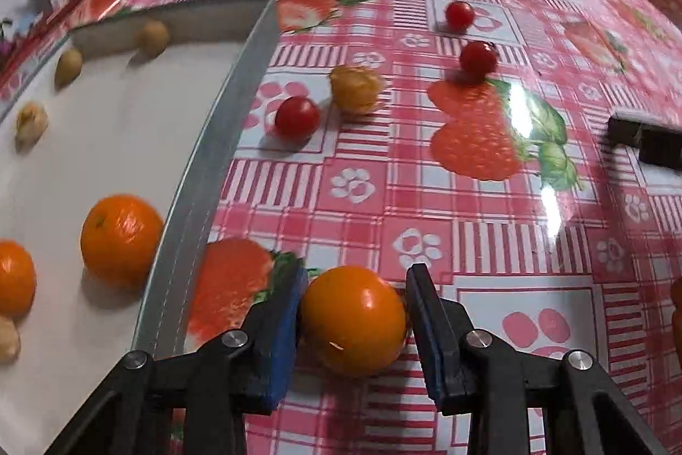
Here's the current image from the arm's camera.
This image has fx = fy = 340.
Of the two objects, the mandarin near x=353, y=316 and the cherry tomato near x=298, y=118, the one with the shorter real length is the cherry tomato.
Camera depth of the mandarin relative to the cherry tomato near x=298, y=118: closer.
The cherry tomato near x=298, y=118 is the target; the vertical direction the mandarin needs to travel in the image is up.
